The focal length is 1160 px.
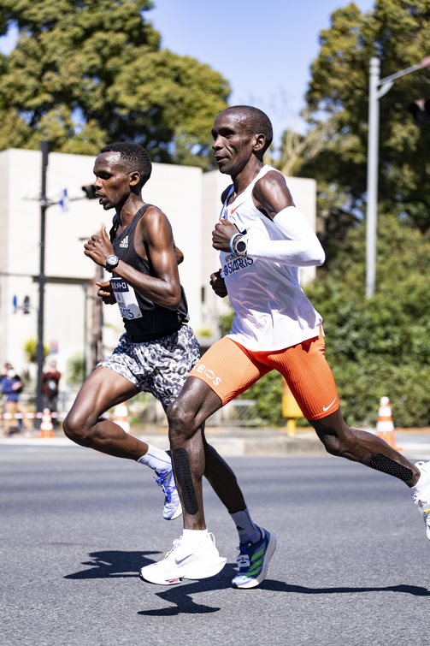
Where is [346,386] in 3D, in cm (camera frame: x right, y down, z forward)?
(280, 134, 2464)

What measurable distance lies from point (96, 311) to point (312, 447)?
1064 centimetres

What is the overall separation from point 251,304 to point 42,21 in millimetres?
42511

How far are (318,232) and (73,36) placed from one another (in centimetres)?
1246

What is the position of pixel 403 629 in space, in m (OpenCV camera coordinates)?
(0.76, 1.23, 4.66)

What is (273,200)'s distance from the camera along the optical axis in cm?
505

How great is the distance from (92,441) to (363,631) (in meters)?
1.69

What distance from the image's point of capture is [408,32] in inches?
1574

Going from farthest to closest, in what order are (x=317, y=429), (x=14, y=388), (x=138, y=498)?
(x=14, y=388)
(x=138, y=498)
(x=317, y=429)

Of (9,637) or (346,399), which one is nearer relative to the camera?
(9,637)

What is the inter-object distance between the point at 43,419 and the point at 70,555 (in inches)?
623

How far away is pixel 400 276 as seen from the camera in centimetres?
3700

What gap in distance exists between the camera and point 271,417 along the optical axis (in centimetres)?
2525

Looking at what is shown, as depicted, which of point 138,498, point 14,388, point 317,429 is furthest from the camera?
point 14,388

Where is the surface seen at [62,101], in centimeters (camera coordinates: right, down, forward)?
(-604, -879, 4603)

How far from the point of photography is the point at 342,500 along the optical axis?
1009 centimetres

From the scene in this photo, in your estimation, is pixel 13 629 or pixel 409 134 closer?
pixel 13 629

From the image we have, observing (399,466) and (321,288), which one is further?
(321,288)

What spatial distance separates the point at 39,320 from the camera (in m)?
25.4

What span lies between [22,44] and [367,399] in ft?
86.7

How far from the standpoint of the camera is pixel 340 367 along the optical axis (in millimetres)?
25547

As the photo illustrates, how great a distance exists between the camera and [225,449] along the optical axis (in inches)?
705

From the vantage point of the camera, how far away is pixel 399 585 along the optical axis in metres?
5.68
